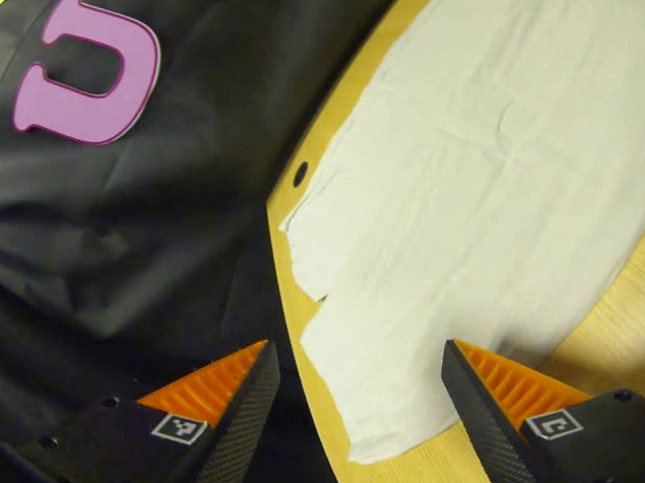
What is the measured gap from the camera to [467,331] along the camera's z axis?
0.590 feet

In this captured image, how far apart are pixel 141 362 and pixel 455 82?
0.790m

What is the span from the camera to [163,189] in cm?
59.8

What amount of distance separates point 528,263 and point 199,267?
0.663m

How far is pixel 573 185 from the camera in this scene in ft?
0.442

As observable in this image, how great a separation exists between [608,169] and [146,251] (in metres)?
0.734

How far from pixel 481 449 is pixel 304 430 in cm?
64.7

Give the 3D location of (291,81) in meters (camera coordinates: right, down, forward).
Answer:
(-0.072, -0.360, 0.578)

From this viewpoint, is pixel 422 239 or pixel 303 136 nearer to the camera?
pixel 422 239

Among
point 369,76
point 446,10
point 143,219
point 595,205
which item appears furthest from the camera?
point 143,219

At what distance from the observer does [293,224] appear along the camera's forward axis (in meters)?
0.530

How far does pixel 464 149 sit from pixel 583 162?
0.110 metres

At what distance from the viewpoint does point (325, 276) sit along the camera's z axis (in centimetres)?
37.9

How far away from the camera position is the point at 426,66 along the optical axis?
1.052 feet

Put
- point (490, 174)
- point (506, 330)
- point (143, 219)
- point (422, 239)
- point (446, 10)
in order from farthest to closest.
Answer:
point (143, 219)
point (446, 10)
point (422, 239)
point (490, 174)
point (506, 330)

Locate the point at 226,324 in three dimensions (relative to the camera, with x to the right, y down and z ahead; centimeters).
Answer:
(-23.7, 23.0, 74.9)

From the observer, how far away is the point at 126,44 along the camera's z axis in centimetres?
40.0

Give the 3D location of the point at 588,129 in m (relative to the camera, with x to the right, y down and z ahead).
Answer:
(0.148, -0.069, 0.127)

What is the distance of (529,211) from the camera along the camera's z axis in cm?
16.1

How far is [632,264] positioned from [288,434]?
2.246ft

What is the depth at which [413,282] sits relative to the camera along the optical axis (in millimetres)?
241

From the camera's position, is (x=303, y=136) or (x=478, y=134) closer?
(x=478, y=134)

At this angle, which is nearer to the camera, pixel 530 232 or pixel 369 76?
pixel 530 232
